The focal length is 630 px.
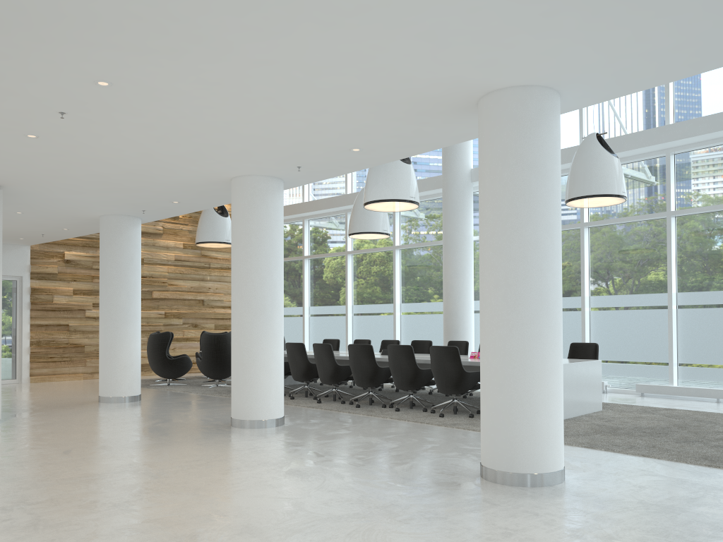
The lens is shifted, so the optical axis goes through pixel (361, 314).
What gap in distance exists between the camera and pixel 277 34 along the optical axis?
399 centimetres

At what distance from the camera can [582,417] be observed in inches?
327

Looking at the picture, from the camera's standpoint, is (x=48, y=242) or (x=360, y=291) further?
(x=360, y=291)

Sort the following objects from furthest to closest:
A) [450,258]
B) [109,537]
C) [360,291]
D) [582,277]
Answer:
1. [360,291]
2. [450,258]
3. [582,277]
4. [109,537]

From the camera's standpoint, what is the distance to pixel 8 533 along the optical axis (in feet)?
12.3

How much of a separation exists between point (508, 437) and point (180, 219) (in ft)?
45.1

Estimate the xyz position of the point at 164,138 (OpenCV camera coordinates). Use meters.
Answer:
(-1.94, -1.74, 6.18)

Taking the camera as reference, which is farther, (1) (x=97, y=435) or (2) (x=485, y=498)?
(1) (x=97, y=435)

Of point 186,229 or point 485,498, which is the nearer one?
point 485,498

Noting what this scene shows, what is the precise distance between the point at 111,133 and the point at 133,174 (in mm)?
1678

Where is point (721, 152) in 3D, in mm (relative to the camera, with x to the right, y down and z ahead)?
(5949, -2668, 10334)

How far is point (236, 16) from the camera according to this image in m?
3.76

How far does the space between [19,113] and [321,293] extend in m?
11.9

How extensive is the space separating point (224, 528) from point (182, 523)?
31 centimetres

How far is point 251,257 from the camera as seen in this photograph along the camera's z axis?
7650 mm

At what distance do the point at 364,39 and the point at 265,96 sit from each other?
127 centimetres

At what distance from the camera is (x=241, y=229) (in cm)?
770

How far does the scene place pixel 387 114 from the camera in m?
5.51

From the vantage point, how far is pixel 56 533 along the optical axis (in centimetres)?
377

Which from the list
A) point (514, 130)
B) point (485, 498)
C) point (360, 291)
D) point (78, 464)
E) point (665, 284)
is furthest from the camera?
point (360, 291)

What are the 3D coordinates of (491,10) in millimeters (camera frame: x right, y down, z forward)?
(770, -1798, 3699)

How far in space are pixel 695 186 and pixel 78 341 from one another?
43.8ft

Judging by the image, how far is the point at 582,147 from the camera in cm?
931
